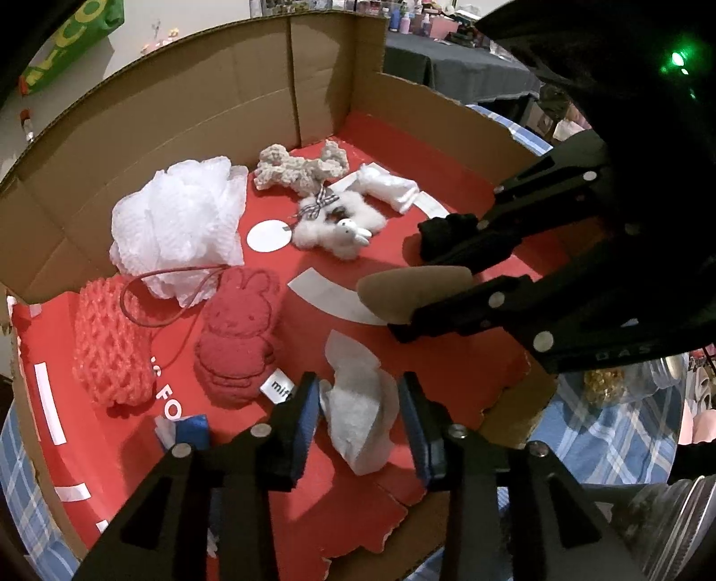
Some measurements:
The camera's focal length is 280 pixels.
Along the camera's viewing axis, the surface at (484,137) is 6.3 inches out.
The red rabbit toy seen at (237,340) appears at a camera distance of 4.4 inches.
The distance from the camera to the white bath pouf seen at (179,228) is 4.4 inches.
The estimated distance from the surface at (215,212) to the red rabbit toy seen at (237,340) is 2.7 inches.
The distance of the surface at (351,360) from the surface at (361,367) is about 0.2 inches.
A string stretched from the surface at (262,227) to the white bath pouf seen at (179,228) would measure 2.9 inches.
